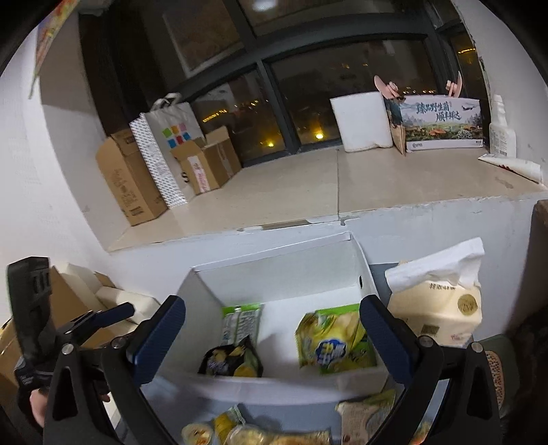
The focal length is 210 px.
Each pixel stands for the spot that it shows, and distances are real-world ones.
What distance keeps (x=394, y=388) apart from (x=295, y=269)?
240 millimetres

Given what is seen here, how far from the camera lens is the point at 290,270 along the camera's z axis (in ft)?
1.12

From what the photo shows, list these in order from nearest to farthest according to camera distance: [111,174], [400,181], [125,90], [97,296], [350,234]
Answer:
[350,234] → [400,181] → [111,174] → [125,90] → [97,296]

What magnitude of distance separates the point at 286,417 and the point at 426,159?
1.956 feet

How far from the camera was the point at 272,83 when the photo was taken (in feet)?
2.15

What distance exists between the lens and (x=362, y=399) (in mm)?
177

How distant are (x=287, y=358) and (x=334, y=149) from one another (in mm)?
670

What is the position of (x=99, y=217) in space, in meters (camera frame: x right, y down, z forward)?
(-0.735, -0.082, 0.688)

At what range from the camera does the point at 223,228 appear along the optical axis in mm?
434

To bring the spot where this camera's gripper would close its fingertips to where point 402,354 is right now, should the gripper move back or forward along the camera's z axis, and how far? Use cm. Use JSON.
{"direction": "back", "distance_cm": 7.1}

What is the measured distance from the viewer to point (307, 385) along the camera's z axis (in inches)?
5.99

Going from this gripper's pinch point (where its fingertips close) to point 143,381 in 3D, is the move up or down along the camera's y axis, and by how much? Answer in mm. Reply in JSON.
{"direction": "down", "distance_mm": 19}

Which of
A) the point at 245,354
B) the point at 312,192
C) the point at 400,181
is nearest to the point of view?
the point at 245,354

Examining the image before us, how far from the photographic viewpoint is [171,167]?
2.272ft

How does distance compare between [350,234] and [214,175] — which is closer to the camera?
[350,234]

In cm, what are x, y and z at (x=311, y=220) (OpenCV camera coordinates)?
(7.0, -2.7, 34.8)

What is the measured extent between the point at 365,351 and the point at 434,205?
9.58 inches

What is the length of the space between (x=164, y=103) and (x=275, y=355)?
0.93 metres

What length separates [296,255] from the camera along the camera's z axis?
12.82 inches

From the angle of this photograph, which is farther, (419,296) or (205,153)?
(205,153)

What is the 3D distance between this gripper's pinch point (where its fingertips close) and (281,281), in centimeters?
23.1

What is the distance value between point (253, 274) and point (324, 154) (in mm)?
508

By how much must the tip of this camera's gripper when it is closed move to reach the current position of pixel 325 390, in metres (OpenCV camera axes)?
(0.054, 0.116, 0.034)

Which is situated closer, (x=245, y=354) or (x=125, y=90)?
(x=245, y=354)

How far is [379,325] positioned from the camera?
0.08 m

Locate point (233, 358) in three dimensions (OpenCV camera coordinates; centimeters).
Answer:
(-4.8, 15.8, 23.8)

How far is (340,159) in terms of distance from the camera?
57.2 centimetres
